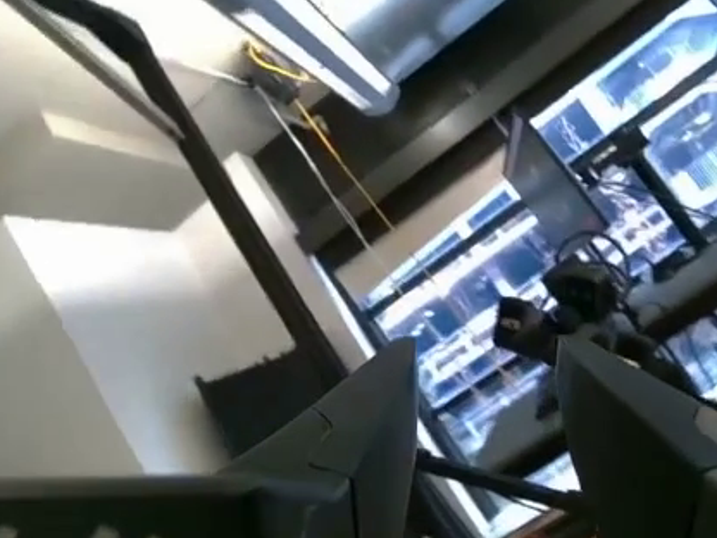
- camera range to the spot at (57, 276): 373 centimetres.
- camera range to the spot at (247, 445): 361 centimetres.
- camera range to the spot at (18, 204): 377 centimetres.
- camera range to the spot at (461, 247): 414 centimetres.
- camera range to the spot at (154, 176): 425 centimetres.
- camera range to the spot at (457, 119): 414 centimetres.
